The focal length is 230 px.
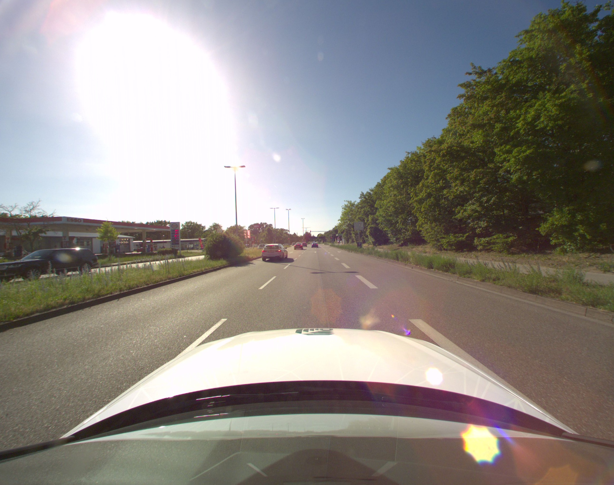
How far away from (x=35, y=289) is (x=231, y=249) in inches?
488

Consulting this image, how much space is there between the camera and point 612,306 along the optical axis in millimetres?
4247

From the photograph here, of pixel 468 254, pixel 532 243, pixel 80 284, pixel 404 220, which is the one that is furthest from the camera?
pixel 404 220

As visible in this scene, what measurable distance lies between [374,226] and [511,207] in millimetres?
23648

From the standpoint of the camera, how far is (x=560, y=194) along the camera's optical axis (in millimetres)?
9839

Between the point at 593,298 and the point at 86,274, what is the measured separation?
552 inches

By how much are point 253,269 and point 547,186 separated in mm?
14338

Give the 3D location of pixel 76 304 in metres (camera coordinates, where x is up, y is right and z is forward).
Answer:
(-1.49, -5.63, 5.50)

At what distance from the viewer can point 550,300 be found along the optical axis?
17.0ft

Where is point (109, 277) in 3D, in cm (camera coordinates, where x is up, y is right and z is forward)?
(-117, -655, 746)

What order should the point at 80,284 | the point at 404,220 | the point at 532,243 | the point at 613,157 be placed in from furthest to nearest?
the point at 404,220
the point at 532,243
the point at 613,157
the point at 80,284

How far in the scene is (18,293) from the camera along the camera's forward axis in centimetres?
567

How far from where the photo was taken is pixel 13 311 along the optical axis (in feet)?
15.0

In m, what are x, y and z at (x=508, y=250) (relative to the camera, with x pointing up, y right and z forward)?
(-0.50, 10.69, 12.44)

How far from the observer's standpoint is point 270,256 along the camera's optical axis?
1844 cm

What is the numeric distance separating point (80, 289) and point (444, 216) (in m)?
21.3

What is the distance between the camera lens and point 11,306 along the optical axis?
15.2ft

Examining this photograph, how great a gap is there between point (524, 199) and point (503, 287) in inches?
502

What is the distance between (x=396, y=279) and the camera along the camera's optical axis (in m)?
8.95

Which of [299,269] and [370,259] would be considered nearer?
[299,269]

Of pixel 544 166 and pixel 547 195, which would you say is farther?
pixel 547 195

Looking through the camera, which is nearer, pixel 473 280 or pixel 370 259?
pixel 473 280

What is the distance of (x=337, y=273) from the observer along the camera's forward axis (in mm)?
10812
